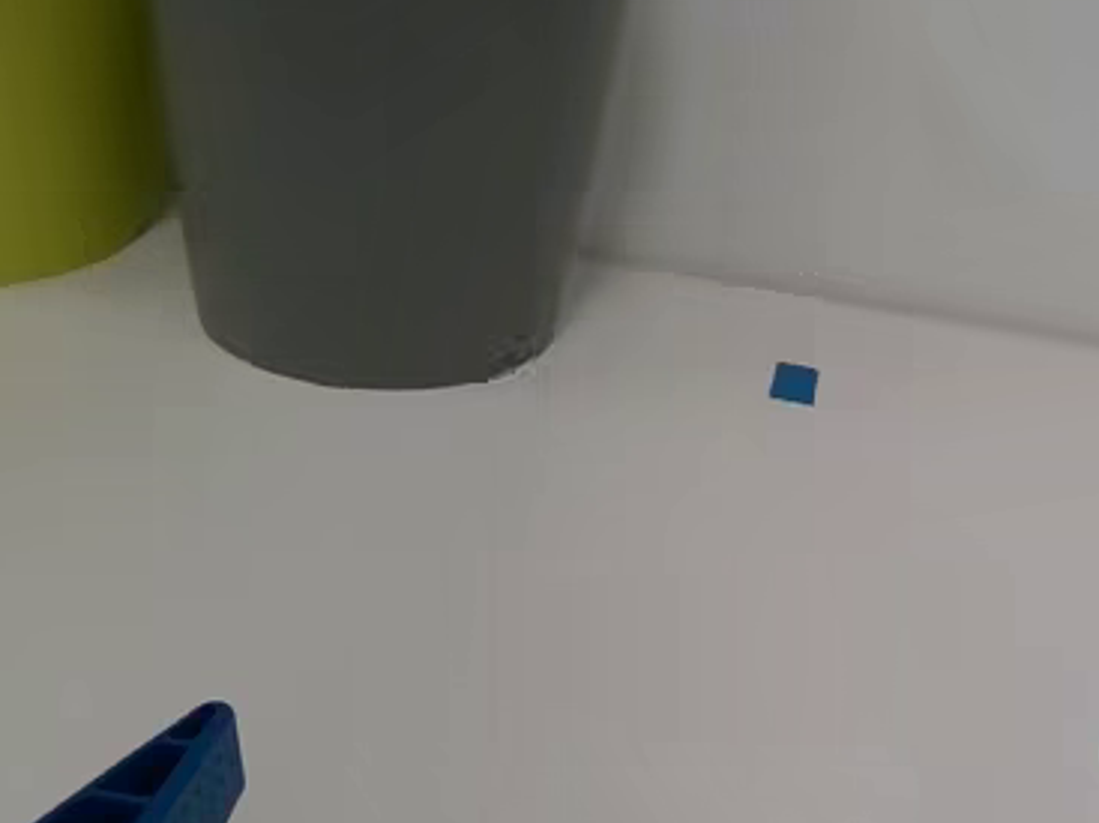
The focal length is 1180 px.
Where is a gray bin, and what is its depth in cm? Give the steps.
Pixel: (387, 46)
Opposite edges: (161, 32), (601, 103)
Span in the image = sqrt((601 - 161)^2 + (103 - 32)^2) = 446 px
True span ≈ 16.1 cm
Depth = focal length * true span / span in the image = 1180 * 16.1 / 446 = 42.6 cm
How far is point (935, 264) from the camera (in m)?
0.60
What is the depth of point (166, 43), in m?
0.42
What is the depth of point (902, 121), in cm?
57.1
